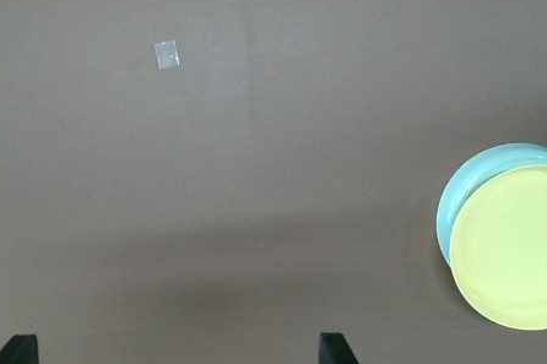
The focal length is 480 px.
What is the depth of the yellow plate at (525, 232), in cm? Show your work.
True size ≈ 18.0 cm
Edge pixels: (523, 167), (523, 329)
Apparent size = 329 - 167 = 162 px
Distance from the camera = focal length × true size / apparent size = 480 × 18.0 / 162 = 53.3 cm
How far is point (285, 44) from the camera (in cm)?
53.8
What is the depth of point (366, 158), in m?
0.55
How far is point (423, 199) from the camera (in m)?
0.55
